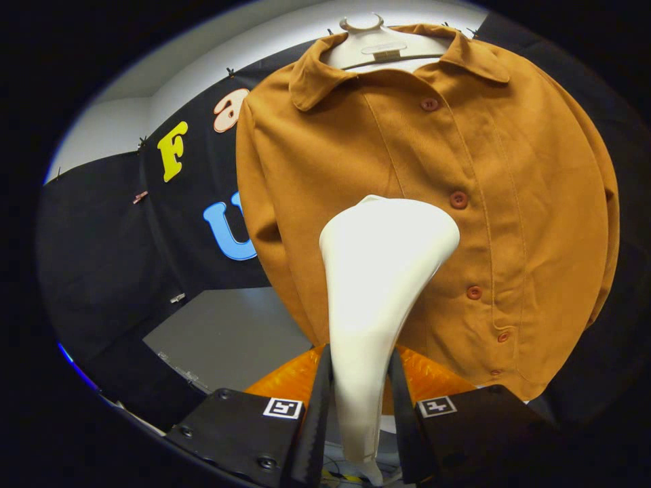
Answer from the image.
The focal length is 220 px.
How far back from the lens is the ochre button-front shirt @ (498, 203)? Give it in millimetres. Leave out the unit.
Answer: 143
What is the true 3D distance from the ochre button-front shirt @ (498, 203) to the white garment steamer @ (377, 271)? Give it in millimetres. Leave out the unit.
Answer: 130
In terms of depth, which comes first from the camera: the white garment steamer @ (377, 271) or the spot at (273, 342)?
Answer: white garment steamer @ (377, 271)
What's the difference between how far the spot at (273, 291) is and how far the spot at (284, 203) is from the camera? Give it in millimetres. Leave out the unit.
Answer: 251
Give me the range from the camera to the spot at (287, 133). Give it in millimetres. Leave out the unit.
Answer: 205
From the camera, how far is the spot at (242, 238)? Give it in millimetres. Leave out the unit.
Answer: 935
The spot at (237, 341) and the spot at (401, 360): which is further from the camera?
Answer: spot at (237, 341)
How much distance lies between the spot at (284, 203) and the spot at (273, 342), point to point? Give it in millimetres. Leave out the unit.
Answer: 238
